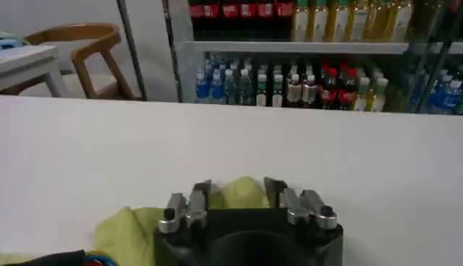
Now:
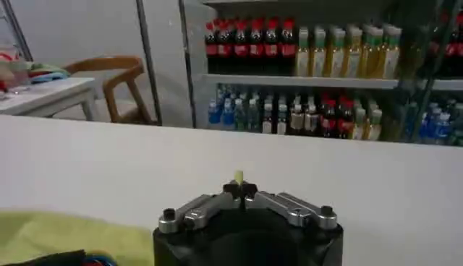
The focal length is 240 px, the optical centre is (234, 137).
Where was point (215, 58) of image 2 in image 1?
[200, 22]
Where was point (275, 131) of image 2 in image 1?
[271, 104]
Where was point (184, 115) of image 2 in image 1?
[168, 89]
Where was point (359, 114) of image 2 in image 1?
[363, 84]
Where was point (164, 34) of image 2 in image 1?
out of view
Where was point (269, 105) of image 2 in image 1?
[263, 76]
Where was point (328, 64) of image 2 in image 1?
[330, 26]
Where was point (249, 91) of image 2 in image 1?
[240, 60]
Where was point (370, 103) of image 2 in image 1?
[374, 70]
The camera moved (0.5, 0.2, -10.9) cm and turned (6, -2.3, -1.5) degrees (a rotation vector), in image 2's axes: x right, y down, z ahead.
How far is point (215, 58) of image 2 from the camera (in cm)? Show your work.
In image 1: (200, 22)
Lens distortion: small
Corrected for the turn = (200, 22) rotated by (-6, 2.3, 1.5) degrees = (214, 51)
Shift in y = 51 − 58 = -7 px, too small to triangulate
Estimated depth ≈ 117.5 cm
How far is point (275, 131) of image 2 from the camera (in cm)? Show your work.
In image 1: (271, 104)
Lens distortion: small
Corrected for the turn = (271, 104) rotated by (-6, 2.3, 1.5) degrees = (281, 130)
Shift in x = 281 − 275 = 6 px, too small to triangulate
Estimated depth ≈ 123.5 cm
